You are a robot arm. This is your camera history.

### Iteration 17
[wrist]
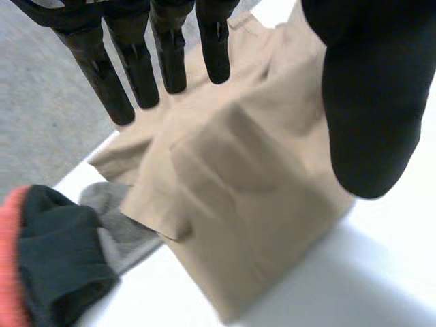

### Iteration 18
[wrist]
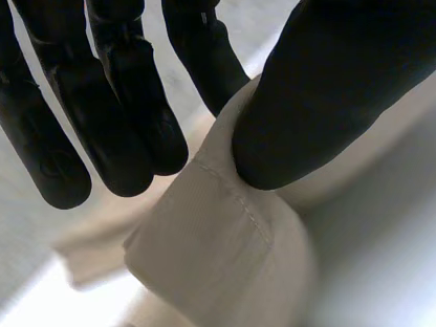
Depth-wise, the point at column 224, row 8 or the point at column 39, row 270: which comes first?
point at column 39, row 270
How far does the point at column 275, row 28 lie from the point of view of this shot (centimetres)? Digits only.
86.9
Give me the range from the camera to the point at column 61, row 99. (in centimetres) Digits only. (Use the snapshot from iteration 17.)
60.0
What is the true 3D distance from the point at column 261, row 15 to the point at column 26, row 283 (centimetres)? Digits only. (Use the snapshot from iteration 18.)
65.7
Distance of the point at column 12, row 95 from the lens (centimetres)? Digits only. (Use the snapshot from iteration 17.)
55.3
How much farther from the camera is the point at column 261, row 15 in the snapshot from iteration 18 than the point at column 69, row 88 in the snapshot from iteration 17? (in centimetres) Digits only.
24.8
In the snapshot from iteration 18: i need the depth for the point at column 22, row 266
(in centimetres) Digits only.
58.6
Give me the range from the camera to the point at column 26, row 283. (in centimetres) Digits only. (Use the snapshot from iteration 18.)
58.1
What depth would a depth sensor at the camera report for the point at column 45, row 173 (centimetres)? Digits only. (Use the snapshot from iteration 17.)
62.0
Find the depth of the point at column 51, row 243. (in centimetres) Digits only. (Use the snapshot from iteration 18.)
61.1
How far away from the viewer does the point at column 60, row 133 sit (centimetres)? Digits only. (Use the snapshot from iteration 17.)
61.8
